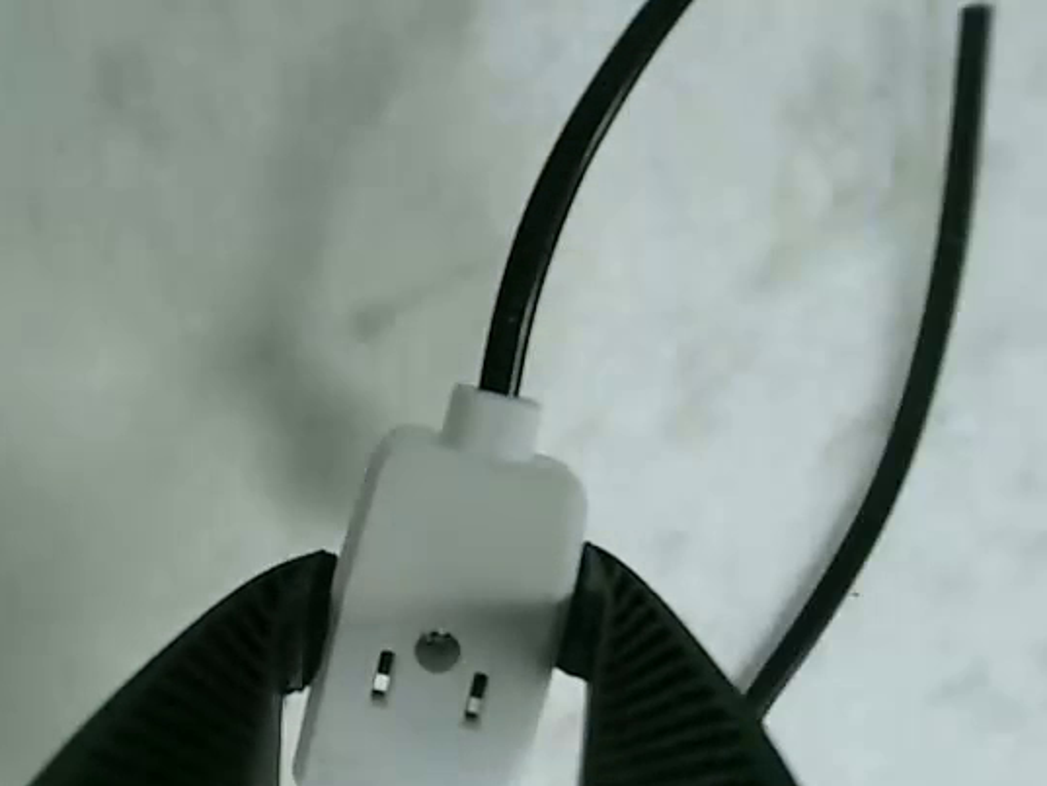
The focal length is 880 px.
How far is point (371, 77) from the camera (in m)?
0.148
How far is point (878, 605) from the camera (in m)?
0.172
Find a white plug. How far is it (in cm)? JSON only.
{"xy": [463, 545], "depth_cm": 11.9}
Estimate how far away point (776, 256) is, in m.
0.155
